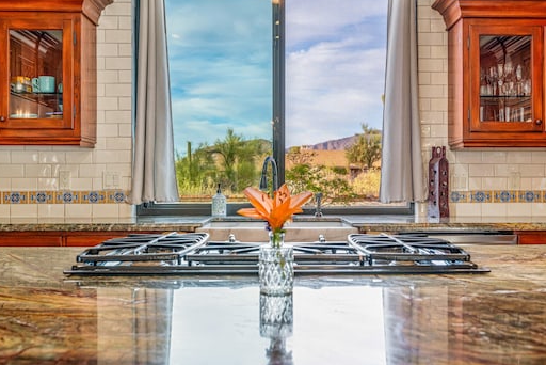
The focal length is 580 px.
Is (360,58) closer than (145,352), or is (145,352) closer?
(145,352)

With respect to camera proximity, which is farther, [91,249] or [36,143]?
[36,143]

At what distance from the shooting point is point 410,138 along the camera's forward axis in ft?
12.2

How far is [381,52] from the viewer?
12.8 feet

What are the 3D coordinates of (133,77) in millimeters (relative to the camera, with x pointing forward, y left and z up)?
(3832, 913, 690)

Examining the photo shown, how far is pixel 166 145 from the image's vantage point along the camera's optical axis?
3716mm

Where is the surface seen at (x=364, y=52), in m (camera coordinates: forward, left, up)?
(3.92, -0.62, 0.88)

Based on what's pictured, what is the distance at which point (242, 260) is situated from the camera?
154 cm

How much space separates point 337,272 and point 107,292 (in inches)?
21.3

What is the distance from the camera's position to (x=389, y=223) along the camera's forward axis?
322 cm

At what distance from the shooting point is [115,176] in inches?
149

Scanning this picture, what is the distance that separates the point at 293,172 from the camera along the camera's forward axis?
154 inches

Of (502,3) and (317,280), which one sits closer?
(317,280)

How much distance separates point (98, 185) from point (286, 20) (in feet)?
5.41

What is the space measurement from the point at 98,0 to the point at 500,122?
253cm

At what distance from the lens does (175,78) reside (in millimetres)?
3899

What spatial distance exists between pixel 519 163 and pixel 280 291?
313 centimetres

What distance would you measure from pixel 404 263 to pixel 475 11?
235 centimetres

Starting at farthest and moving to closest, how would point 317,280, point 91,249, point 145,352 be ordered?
point 91,249, point 317,280, point 145,352

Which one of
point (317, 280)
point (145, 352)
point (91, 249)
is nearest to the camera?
point (145, 352)

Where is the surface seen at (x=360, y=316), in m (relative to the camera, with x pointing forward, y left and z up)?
(1.03, -0.16, -0.24)

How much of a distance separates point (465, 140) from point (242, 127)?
56.7 inches

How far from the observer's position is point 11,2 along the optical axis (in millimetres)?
3341
